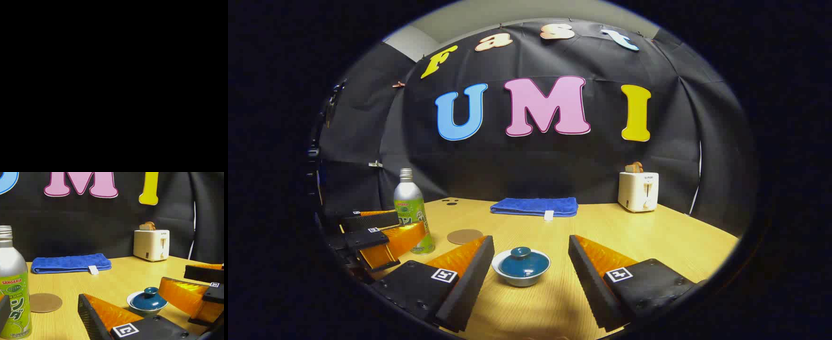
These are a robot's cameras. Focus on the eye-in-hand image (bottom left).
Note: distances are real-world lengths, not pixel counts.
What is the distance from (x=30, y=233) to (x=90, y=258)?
1.068ft

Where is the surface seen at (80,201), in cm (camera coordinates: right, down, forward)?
(-13.2, -28.2, 61.3)

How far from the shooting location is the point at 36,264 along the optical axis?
56.1 cm

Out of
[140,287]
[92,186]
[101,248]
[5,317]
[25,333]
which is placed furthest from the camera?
[101,248]

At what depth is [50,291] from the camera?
1.275 feet

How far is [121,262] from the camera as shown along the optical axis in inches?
30.74

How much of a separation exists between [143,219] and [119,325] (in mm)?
802

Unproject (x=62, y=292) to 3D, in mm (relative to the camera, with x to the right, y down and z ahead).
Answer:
(-133, 125, 393)

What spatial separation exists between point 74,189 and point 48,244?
1.060 ft

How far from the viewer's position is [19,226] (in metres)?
0.53

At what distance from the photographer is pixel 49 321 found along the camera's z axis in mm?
251

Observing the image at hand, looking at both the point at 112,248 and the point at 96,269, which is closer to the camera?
the point at 96,269

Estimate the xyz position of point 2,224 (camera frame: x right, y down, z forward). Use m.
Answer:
(-0.475, -0.149, 0.486)

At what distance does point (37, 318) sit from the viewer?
0.25 m

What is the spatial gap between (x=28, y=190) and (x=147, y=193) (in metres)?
0.65

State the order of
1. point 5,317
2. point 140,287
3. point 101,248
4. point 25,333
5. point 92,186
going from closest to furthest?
1. point 5,317
2. point 25,333
3. point 140,287
4. point 92,186
5. point 101,248

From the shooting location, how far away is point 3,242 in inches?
5.20

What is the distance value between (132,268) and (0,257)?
0.59 metres

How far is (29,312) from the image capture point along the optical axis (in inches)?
6.92

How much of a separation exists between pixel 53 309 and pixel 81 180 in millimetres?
588

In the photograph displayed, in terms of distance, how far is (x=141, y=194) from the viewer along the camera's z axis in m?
0.75

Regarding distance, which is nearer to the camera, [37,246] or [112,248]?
[37,246]

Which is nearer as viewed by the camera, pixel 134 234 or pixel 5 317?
pixel 5 317
